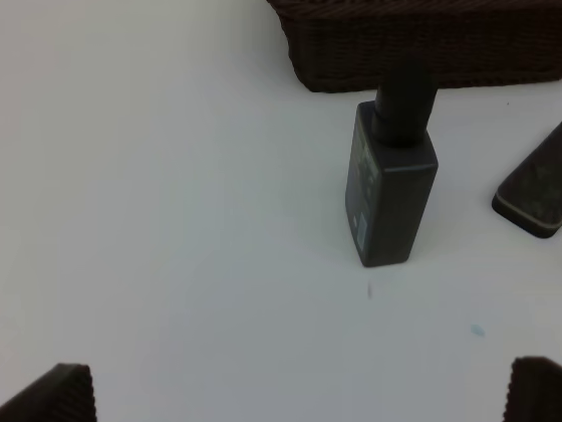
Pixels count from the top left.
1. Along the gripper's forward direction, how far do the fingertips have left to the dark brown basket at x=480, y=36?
The along-axis distance from the fingertips to the dark brown basket at x=480, y=36 works out to 385 mm.
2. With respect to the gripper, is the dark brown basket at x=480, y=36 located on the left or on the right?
To line up with the dark brown basket at x=480, y=36, the gripper must shift right.
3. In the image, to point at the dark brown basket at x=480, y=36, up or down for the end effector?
To point right at the dark brown basket at x=480, y=36, the image-frame shift for the gripper is up.
